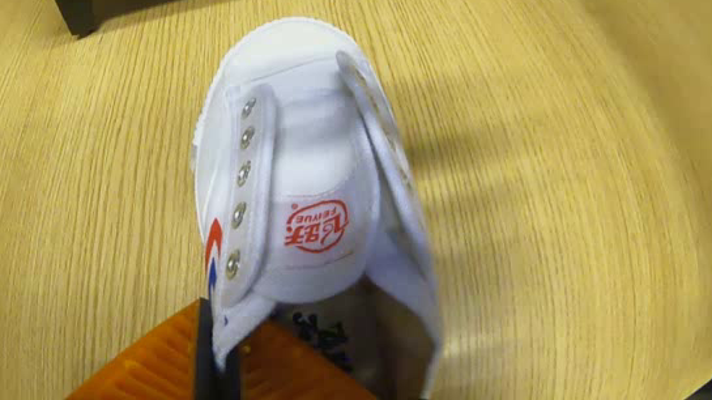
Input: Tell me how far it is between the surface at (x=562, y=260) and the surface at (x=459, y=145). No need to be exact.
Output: 77 mm or so.
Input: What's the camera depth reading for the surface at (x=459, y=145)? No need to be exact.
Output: Approximately 193 mm.
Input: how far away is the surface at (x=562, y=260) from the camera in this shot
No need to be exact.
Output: 171 mm or so.
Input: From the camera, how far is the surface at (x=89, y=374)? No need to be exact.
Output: 153 mm or so.
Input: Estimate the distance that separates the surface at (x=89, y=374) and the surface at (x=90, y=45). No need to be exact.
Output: I'd say 237 mm.
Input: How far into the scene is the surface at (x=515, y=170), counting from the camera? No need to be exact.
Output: Looks like 187 mm.
